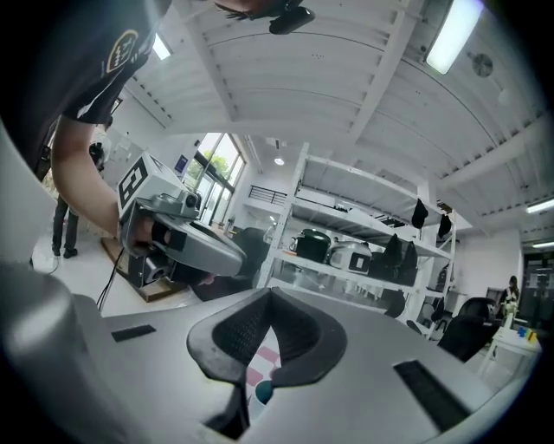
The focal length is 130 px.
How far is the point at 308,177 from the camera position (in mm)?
1362

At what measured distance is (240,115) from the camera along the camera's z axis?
6.117 ft

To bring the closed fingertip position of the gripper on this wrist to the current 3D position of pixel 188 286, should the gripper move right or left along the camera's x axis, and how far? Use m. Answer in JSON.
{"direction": "left", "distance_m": 1.297}

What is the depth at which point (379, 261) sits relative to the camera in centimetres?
99.4

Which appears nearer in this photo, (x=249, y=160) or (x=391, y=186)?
(x=391, y=186)

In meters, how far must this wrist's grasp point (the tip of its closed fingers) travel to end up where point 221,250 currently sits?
0.06

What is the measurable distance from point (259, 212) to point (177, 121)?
558.9 centimetres

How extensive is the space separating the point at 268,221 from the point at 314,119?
19.369 ft

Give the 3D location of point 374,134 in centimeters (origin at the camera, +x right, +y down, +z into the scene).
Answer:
(141.2, -125.1, 141.7)

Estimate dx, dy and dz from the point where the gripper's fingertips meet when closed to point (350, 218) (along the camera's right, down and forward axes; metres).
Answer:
(0.570, -0.080, 0.814)

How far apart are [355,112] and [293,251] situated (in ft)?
6.19

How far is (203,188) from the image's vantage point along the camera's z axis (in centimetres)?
459.2

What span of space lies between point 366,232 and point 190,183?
16.151ft

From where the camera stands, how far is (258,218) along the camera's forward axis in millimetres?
7556

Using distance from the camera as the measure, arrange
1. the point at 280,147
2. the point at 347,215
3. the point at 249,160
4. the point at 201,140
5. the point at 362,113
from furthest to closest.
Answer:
1. the point at 249,160
2. the point at 280,147
3. the point at 201,140
4. the point at 362,113
5. the point at 347,215

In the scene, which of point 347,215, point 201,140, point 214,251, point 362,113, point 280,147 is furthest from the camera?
point 280,147

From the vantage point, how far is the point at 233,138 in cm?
507.2

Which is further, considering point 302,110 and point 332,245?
point 302,110

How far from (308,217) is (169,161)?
3.62 metres

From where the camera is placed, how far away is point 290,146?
16.926 feet

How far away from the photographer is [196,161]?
3832 millimetres

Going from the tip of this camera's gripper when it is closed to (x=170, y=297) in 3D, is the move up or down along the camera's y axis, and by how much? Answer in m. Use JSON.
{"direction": "down", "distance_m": 0.889}

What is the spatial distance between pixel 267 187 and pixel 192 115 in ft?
17.57

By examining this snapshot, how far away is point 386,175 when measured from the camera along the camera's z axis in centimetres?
463.5

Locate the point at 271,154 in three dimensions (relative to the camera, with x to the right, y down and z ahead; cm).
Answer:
(-25.2, -336.9, 616.5)

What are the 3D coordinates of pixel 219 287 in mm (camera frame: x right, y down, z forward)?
(-559, 646, 1147)

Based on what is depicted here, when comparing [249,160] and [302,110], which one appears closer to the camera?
[302,110]
